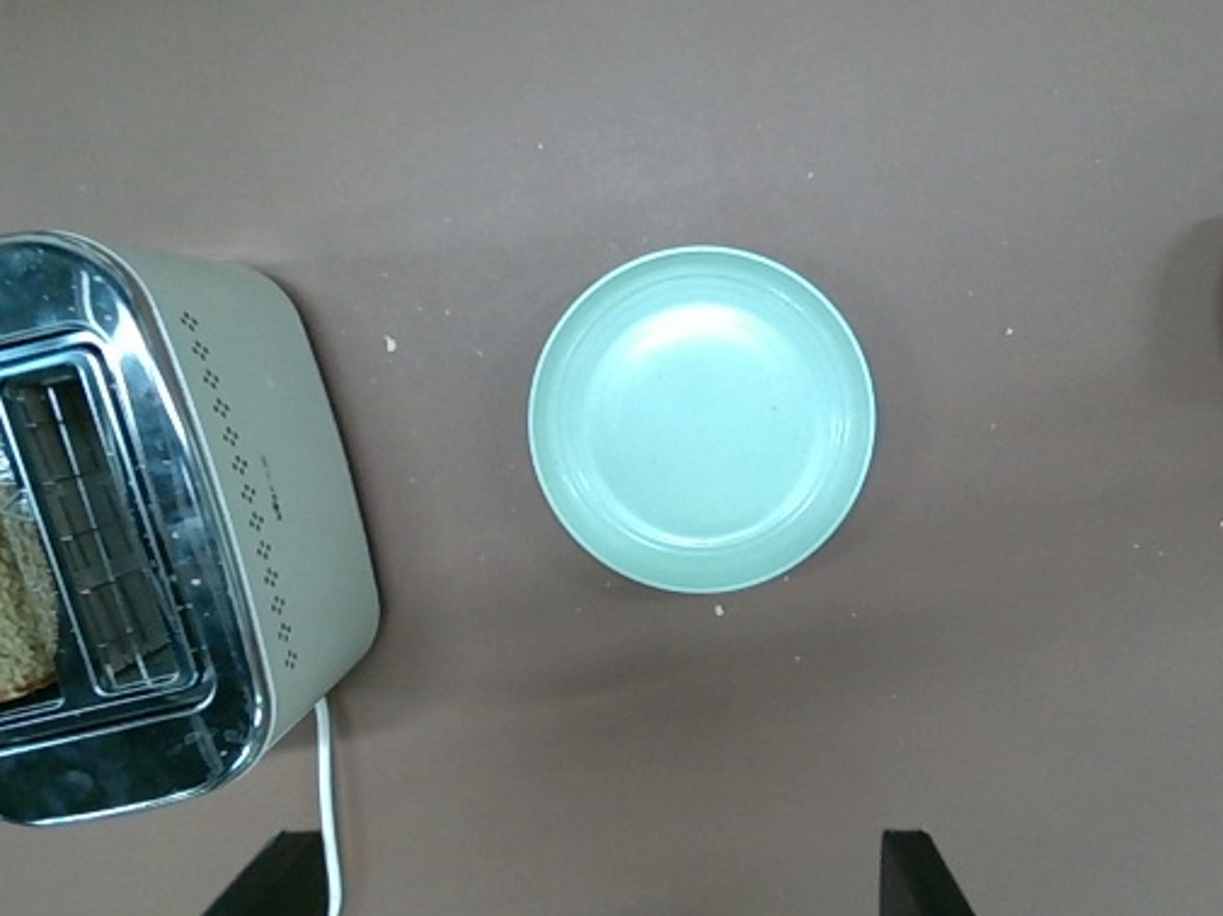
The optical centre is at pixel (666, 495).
Where in 3D space is the toaster, relative to the camera? Use the camera axes x right, y down, z forward and give the answer in millimetres. -> -213, -41, 377
